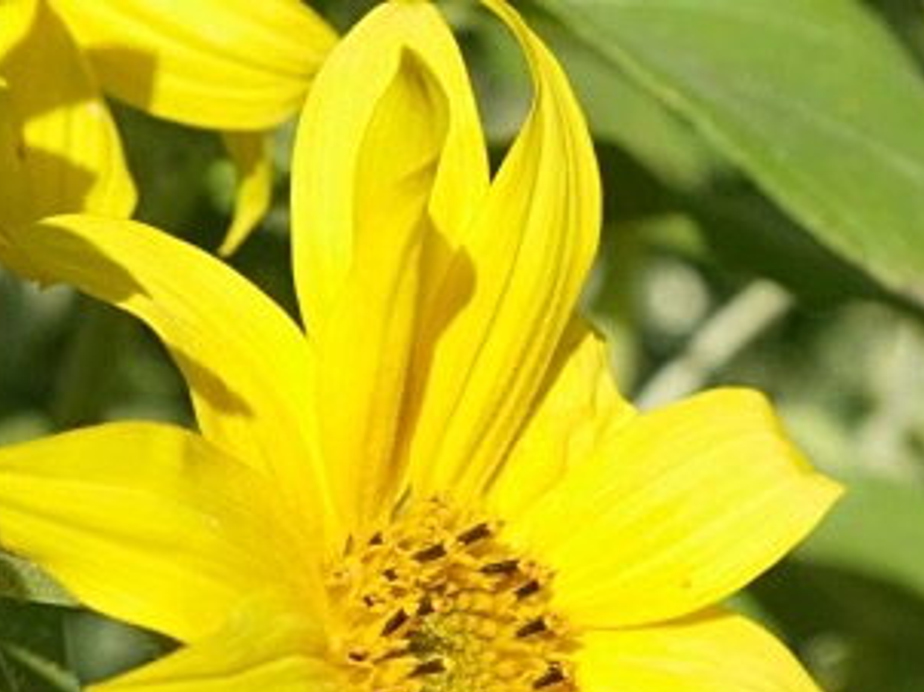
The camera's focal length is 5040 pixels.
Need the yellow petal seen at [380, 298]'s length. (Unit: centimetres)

3.7

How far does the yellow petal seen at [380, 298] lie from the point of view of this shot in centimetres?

38.0

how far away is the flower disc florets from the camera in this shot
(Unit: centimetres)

41.2

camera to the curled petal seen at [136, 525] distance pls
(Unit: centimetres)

35.9

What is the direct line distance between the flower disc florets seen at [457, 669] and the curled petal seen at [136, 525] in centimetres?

5.8

